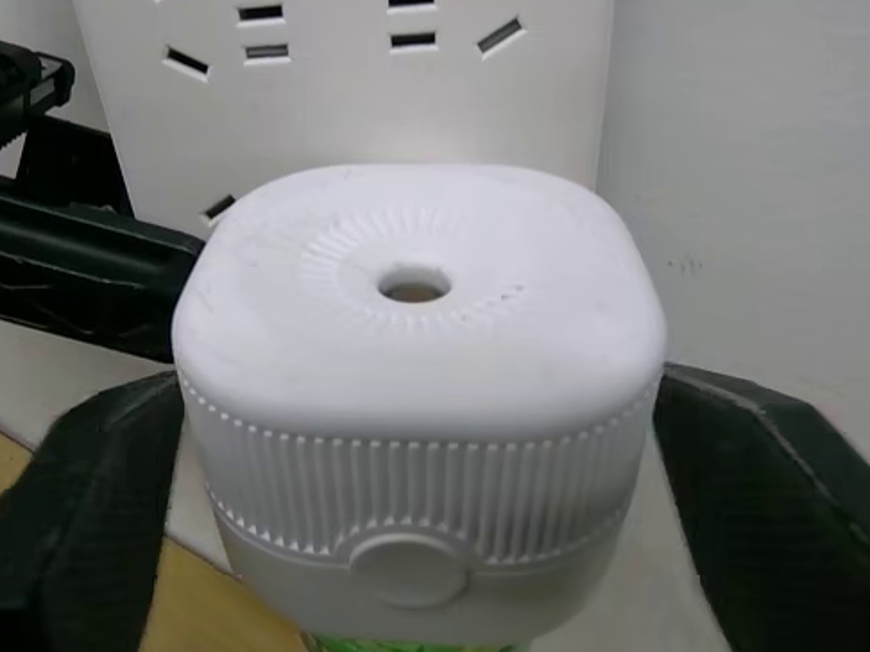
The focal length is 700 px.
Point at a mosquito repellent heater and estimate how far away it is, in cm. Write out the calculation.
Position in the image: (417, 353)
Endpoints: (197, 450), (643, 450)
Size in the image = 643 - 197 = 446 px
Real size ≈ 5.2 cm
Distance from the camera = focal length * real size / size in the image = 700 * 5.2 / 446 = 8.2 cm
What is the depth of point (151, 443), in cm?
8.5
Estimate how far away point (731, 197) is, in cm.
15.2
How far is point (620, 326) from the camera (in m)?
0.078
